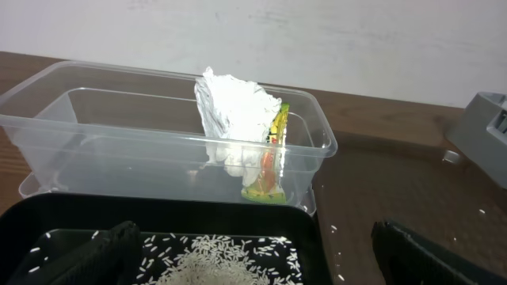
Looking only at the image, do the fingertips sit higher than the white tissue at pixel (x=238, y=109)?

No.

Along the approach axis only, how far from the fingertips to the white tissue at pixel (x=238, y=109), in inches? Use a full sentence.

The forward distance from the fingertips along the tool axis to the white tissue at pixel (x=238, y=109) is 9.0 inches.

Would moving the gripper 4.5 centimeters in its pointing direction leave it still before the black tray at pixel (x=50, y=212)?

Yes

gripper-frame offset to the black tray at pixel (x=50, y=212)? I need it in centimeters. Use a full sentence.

The hand-frame displacement from the fingertips to the black tray at pixel (x=50, y=212) is 18.9 centimeters left, 8.9 centimeters down and 11.1 centimeters forward.

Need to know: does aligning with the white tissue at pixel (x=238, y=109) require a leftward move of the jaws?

Yes

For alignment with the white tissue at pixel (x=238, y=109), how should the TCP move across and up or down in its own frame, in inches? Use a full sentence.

To center the white tissue at pixel (x=238, y=109) on the tool axis, the gripper moves 0.8 inches left and 1.2 inches down.

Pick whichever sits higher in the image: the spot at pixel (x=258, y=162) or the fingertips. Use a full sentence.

In the image, the spot at pixel (x=258, y=162) appears higher than the fingertips.

